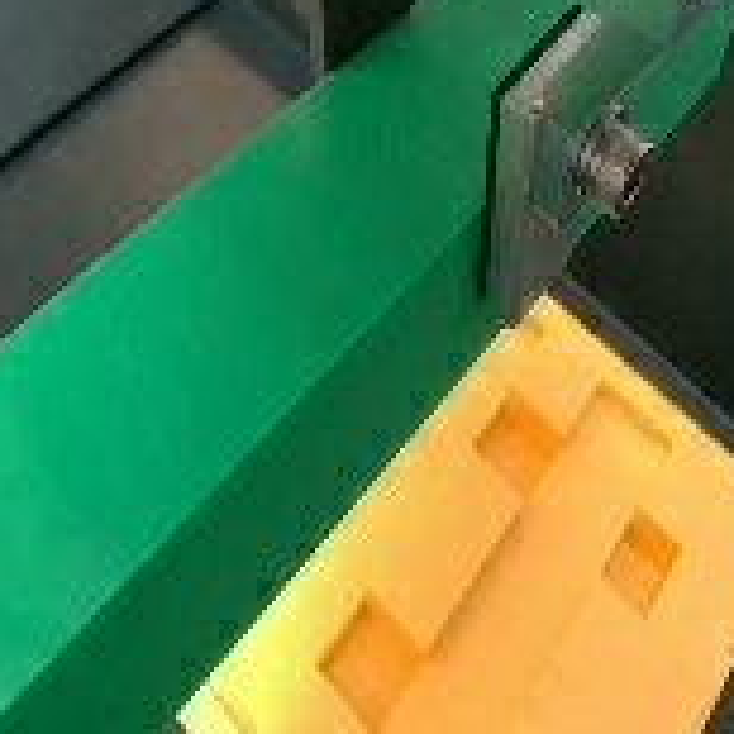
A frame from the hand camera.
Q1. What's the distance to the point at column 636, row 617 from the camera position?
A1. 31.0 centimeters

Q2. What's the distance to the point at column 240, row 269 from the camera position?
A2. 11.3 centimeters

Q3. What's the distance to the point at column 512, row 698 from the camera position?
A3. 30.6 centimeters

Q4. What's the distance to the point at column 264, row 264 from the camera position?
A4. 11.4 centimeters

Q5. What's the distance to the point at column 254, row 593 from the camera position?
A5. 11.5 centimeters

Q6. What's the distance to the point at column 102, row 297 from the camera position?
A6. 11.0 centimeters

